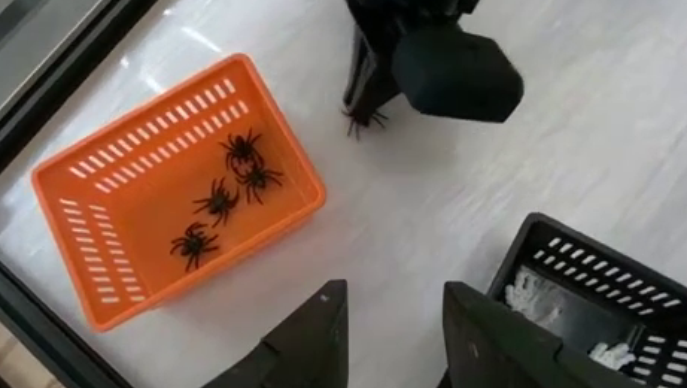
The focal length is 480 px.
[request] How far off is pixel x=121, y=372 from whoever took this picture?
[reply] 0.32 metres
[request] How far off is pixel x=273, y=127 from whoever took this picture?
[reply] 0.34 metres
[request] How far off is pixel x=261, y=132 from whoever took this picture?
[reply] 0.34 metres
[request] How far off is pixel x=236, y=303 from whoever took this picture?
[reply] 0.32 metres
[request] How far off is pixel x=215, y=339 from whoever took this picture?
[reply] 0.32 metres
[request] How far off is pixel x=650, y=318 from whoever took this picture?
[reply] 0.27 metres
